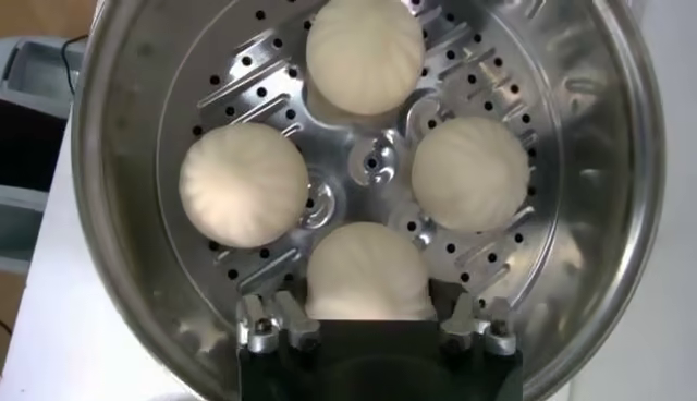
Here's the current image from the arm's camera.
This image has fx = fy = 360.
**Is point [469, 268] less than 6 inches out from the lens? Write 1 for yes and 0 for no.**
0

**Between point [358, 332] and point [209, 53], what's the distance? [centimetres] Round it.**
about 20 centimetres

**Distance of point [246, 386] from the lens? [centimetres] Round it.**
about 12 centimetres

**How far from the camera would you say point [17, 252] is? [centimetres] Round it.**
about 84 centimetres

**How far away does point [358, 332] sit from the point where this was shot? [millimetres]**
about 154 millimetres

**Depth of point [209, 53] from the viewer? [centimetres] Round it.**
about 23 centimetres

